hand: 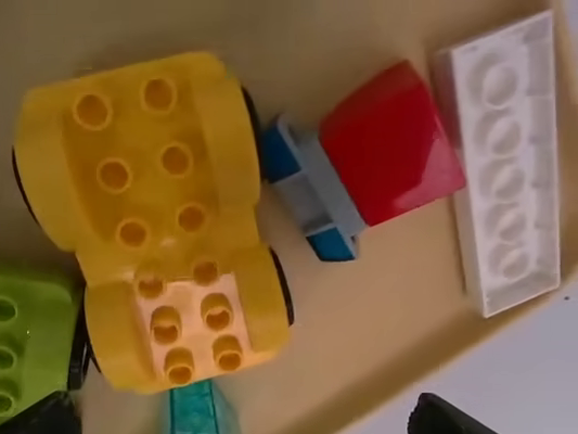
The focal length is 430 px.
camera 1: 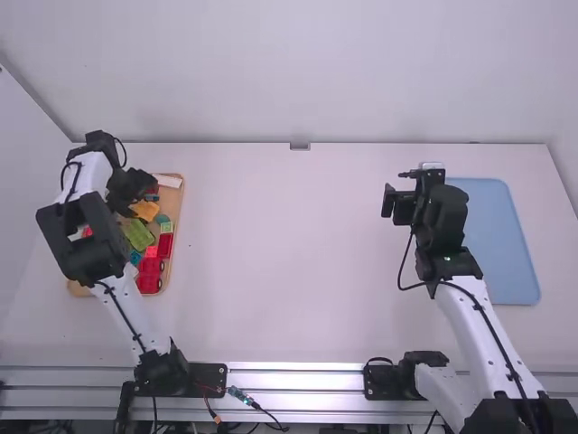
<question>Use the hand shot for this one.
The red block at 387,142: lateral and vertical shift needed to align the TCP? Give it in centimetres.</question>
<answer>right by 4 cm, then up by 5 cm</answer>
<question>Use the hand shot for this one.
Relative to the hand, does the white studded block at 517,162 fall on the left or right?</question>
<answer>right</answer>
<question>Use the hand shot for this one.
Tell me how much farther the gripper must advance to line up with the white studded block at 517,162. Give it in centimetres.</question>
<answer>7 cm</answer>
